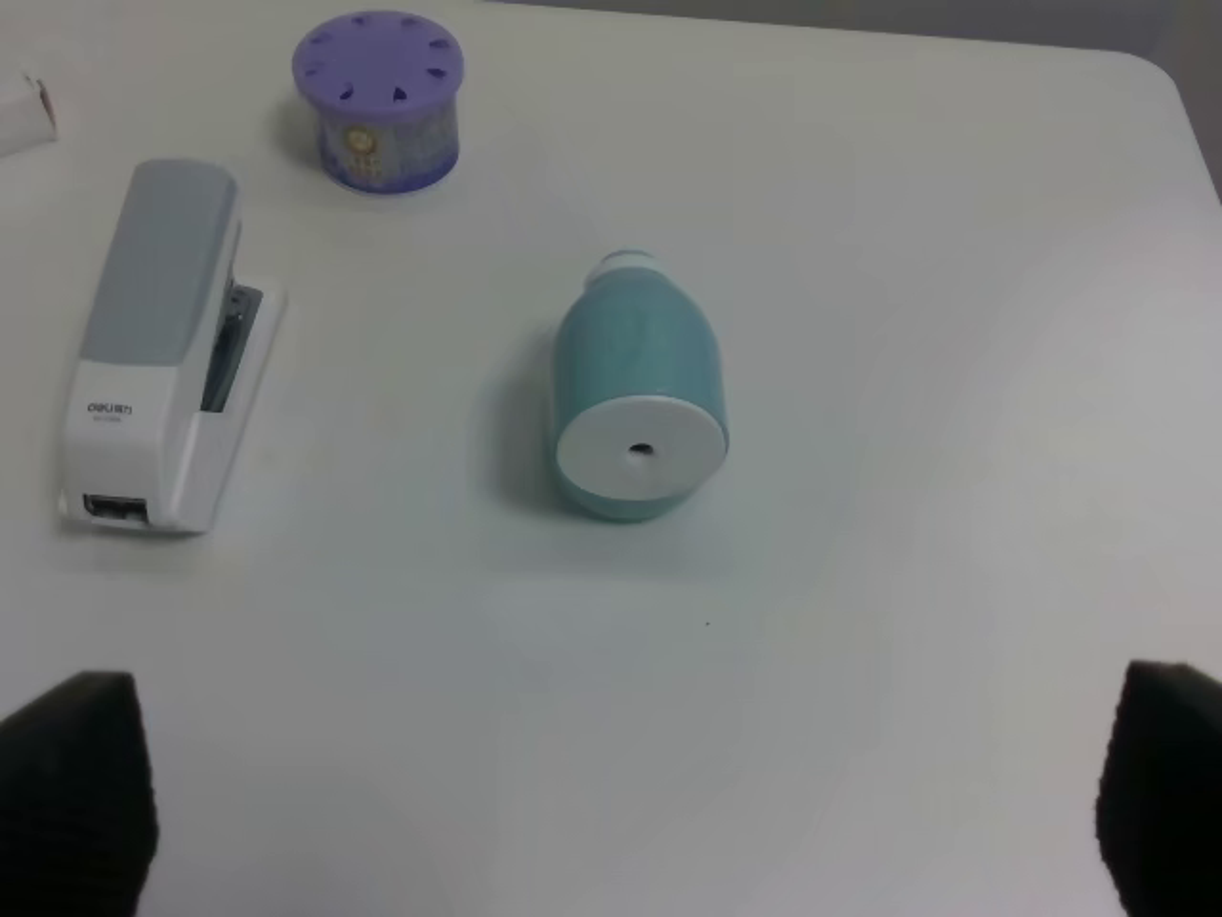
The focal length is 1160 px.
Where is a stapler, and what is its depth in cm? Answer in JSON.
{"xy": [161, 346], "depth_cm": 41.0}
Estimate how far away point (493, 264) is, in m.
0.54
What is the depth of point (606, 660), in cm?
41.7
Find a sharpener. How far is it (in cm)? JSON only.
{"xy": [640, 390], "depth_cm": 37.8}
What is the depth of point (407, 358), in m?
0.50
